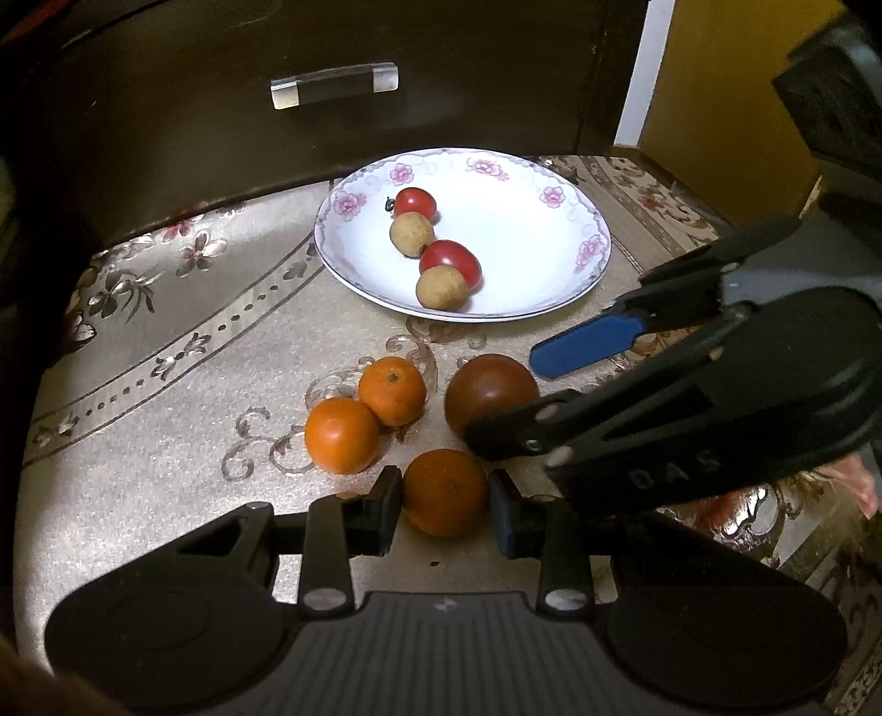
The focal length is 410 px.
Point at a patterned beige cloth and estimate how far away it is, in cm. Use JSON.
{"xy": [166, 358], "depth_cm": 20.2}
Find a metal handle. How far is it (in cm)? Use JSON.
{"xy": [334, 86], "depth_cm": 21.9}
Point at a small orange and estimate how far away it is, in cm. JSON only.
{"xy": [445, 491], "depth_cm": 13.8}
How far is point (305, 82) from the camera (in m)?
0.208
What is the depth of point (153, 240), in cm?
25.3
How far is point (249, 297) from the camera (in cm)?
23.1
